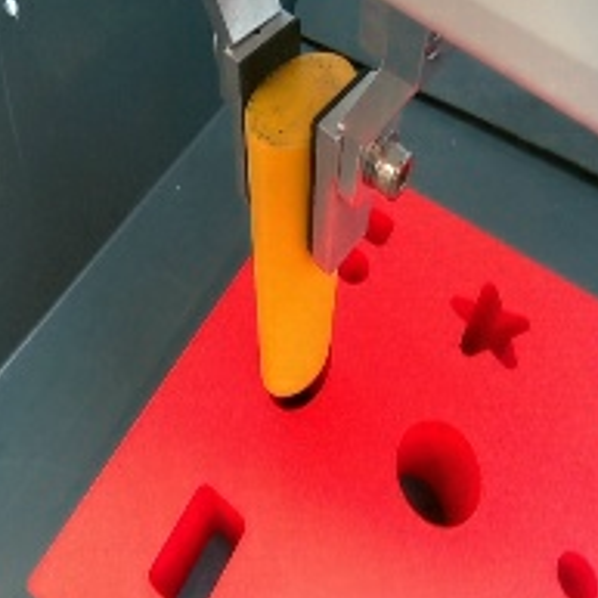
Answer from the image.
estimated depth of pixel column 357, row 584	7.2 inches
estimated depth of pixel column 376, row 113	4.4 inches
estimated depth of pixel column 165, row 429	8.2 inches
estimated depth of pixel column 466, row 237	10.3 inches
estimated depth of pixel column 38, row 543	9.0 inches
estimated depth of pixel column 215, row 283	12.0 inches
pixel column 165, row 134 depth value	13.4 inches
